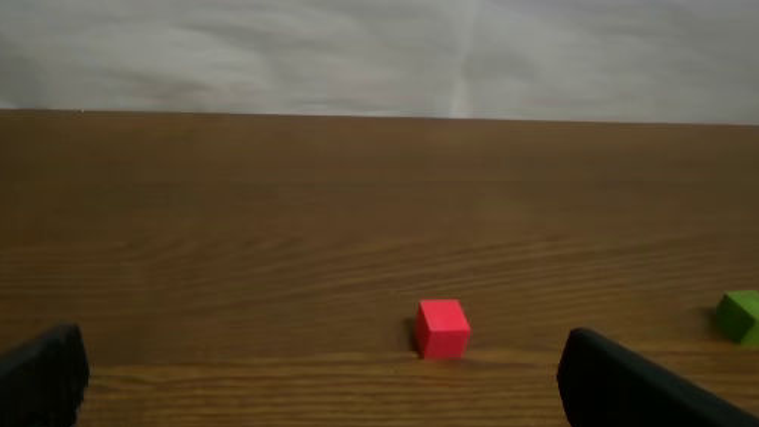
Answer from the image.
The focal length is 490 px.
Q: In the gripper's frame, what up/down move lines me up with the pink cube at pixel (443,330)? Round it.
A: down: 6 inches
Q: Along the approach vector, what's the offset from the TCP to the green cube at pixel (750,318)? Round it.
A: 8 inches
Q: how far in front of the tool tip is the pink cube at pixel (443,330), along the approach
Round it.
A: 6 inches
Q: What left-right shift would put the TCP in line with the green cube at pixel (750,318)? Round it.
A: right: 11 inches
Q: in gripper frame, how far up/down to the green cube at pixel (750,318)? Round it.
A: down: 6 inches
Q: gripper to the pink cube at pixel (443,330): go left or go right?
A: right
